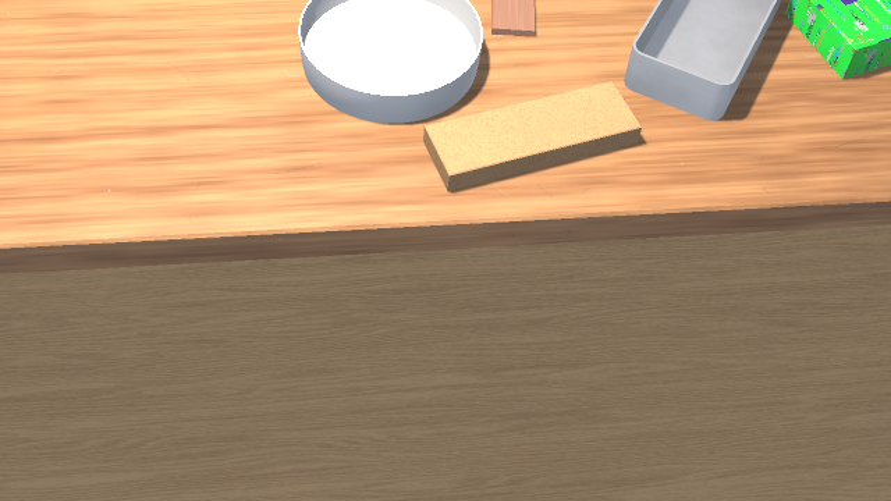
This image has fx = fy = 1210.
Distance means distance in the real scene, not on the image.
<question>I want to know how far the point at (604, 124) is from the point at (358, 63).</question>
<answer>0.177 metres</answer>
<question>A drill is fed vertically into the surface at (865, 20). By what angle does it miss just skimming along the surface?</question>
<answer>90°</answer>
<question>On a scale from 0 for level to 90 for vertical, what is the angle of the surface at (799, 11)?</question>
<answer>90°</answer>
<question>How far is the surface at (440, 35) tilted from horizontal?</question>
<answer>0°</answer>
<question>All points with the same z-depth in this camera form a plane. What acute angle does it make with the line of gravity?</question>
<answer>53°</answer>
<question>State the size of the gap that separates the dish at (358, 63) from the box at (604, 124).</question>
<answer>0.018 metres</answer>
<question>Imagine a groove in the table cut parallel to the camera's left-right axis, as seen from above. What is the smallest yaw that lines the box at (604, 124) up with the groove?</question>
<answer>21°</answer>
